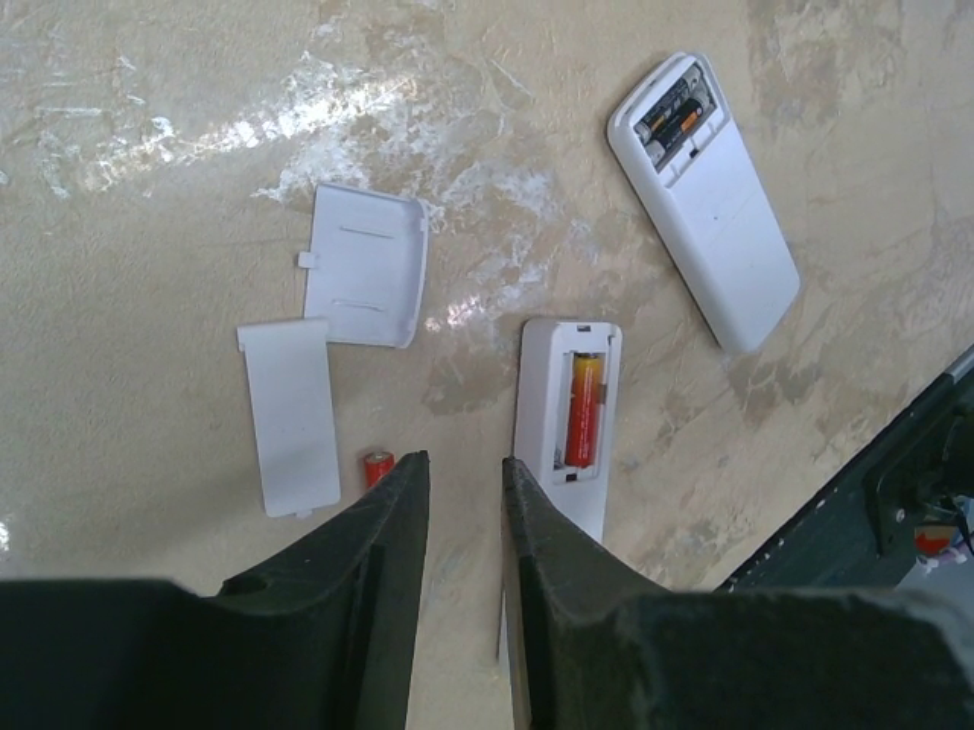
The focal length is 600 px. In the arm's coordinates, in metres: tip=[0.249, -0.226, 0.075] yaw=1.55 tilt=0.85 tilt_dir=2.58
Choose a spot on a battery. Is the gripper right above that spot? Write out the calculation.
Battery: pixel (586, 365)
Spot straight below the gripper: (376, 417)
Gap right in the picture ≈ 0.076 m
Gap up in the picture ≈ 0.016 m
Picture right, in the arm's axes = (cos(yaw), sin(yaw)) = (cos(1.55), sin(1.55)) = (0.021, 1.000)
Picture up, in the arm's axes = (-sin(yaw), cos(yaw)) = (-1.000, 0.021)
Move = gap right × picture right + gap up × picture up = 0.076 × (0.021, 1.000) + 0.016 × (-1.000, 0.021) = (-0.014, 0.076) m
Goal = tip + move = (0.249, -0.226) + (-0.014, 0.076) = (0.235, -0.150) m
Distance to move = √((-0.014)² + 0.076²) = 0.077 m
Lined up (within 0.02 m)? 0.077 ≥ 0.02, so no
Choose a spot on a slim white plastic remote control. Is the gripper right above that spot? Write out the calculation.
Slim white plastic remote control: pixel (674, 136)
Spot straight below the gripper: (376, 417)
Gap right in the picture ≈ 0.122 m
Gap up in the picture ≈ 0.105 m
Picture right, in the arm's axes = (cos(yaw), sin(yaw)) = (cos(1.55), sin(1.55)) = (0.021, 1.000)
Picture up, in the arm's axes = (-sin(yaw), cos(yaw)) = (-1.000, 0.021)
Move = gap right × picture right + gap up × picture up = 0.122 × (0.021, 1.000) + 0.105 × (-1.000, 0.021) = (-0.102, 0.124) m
Goal = tip + move = (0.249, -0.226) + (-0.102, 0.124) = (0.147, -0.102) m
Distance to move = √((-0.102)² + 0.124²) = 0.161 m
Lined up (within 0.02 m)? 0.161 ≥ 0.02, so no
